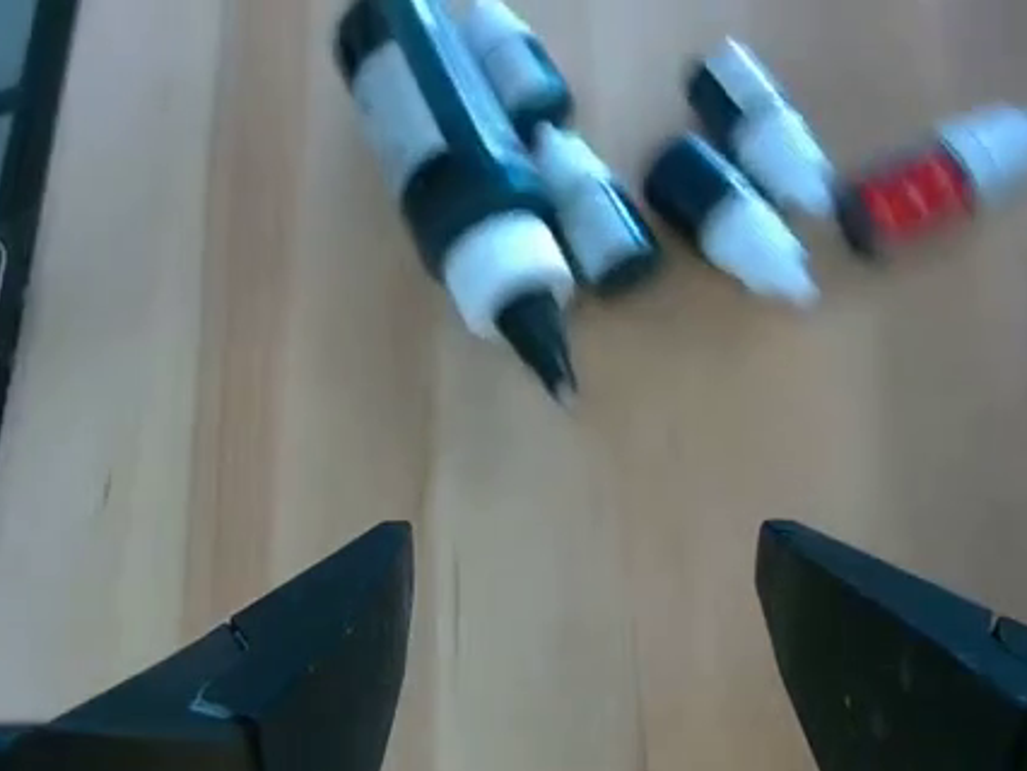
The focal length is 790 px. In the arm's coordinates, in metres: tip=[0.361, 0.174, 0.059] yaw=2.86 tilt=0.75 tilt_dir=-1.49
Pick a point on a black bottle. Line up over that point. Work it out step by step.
Black bottle: pixel (449, 179)
Where the gripper would land: (678, 618)
Error right in the picture ≈ -0.041 m
Error up in the picture ≈ 0.096 m
Picture right, in the arm's axes = (cos(yaw), sin(yaw)) = (cos(2.86), sin(2.86)) = (-0.961, 0.278)
Picture up, in the arm's axes = (-sin(yaw), cos(yaw)) = (-0.278, -0.961)
Move = error right × picture right + error up × picture up = -0.041 × (-0.961, 0.278) + 0.096 × (-0.278, -0.961) = (0.013, -0.104) m
Goal = tip + move = (0.361, 0.174) + (0.013, -0.104) = (0.374, 0.070) m
Distance to move = √(0.013² + (-0.104)²) = 0.105 m
Lined up before moving (within 0.02 m)? 0.105 ≥ 0.02, so no
